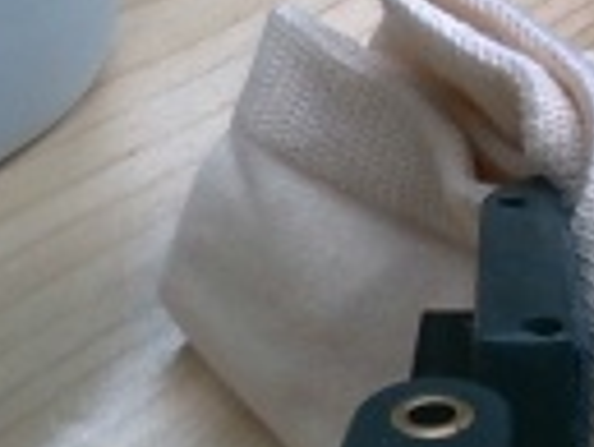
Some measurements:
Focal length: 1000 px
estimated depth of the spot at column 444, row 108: 0.099 metres.
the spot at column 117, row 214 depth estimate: 0.175 metres.
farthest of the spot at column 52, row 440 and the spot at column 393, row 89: The spot at column 52, row 440.
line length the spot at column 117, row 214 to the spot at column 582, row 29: 0.109 metres.
